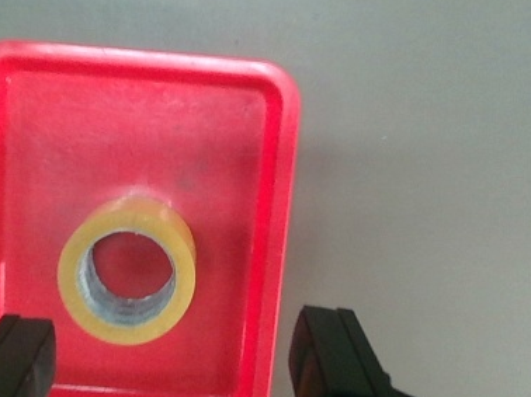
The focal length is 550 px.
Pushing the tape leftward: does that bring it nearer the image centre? no
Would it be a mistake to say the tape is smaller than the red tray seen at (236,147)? no
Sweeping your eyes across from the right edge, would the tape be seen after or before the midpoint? after
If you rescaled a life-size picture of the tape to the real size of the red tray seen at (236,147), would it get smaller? no
